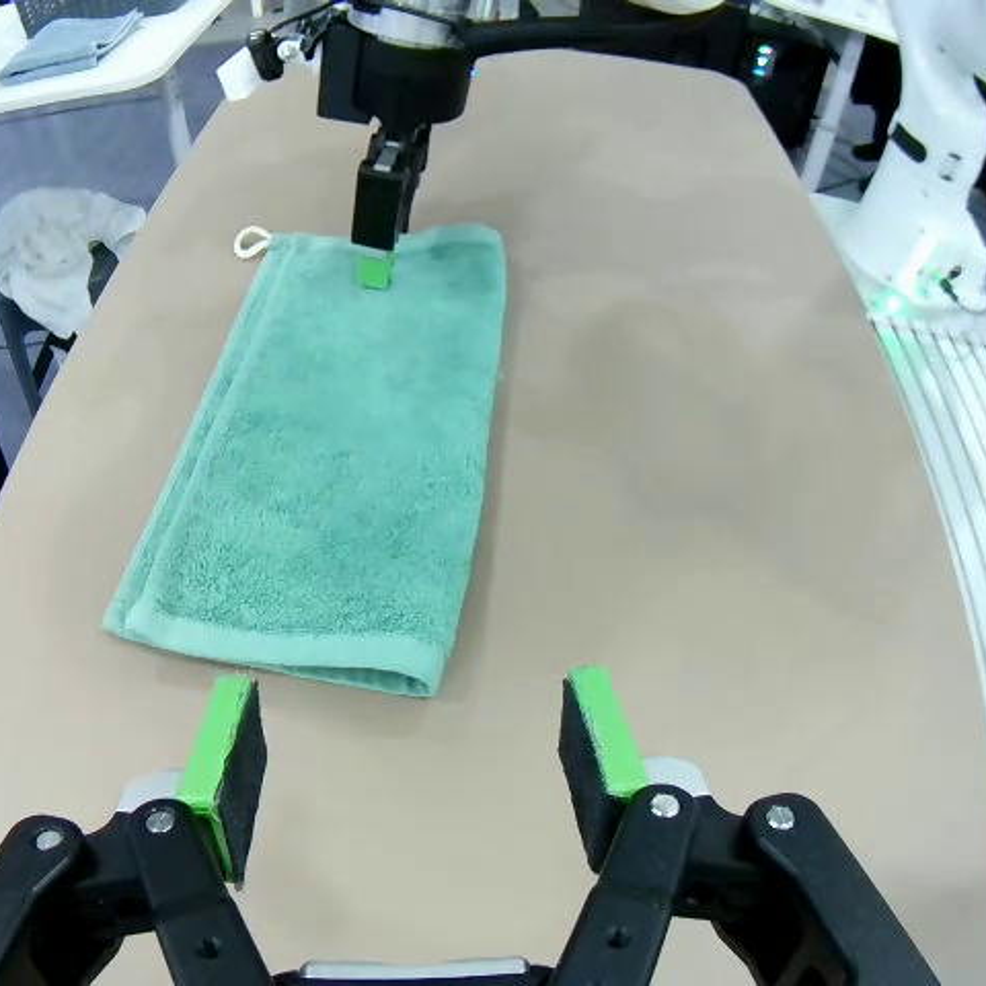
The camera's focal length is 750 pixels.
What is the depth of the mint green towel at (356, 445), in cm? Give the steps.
True span ~ 18.1 cm
Endpoints: (195, 413), (485, 471)
Span in pixels = sqrt((485 - 195)**2 + (471 - 413)**2) = 296 px
Distance = focal length * true span / span in pixels = 750 * 18.1 / 296 = 45.9 cm
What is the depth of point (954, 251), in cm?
66.4
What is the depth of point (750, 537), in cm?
39.3
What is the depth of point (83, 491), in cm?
41.6
